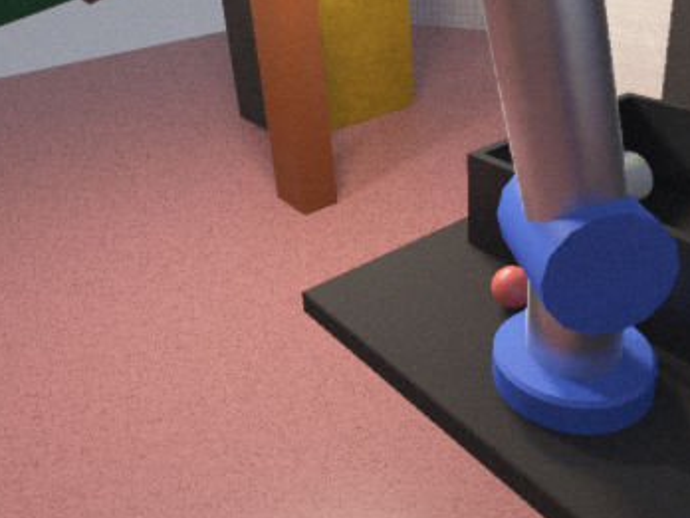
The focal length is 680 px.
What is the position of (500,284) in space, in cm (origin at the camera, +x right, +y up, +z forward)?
(15.8, -2.5, 69.8)

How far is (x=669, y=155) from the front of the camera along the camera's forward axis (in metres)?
0.877

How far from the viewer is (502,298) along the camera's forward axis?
0.700 m

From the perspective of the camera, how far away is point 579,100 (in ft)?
1.455

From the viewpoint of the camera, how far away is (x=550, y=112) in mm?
450

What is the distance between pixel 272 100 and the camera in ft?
7.376

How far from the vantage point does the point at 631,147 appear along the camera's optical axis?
0.921m

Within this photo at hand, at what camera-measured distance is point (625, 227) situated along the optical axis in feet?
1.567

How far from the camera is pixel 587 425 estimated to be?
558 millimetres

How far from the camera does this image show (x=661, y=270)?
1.639ft
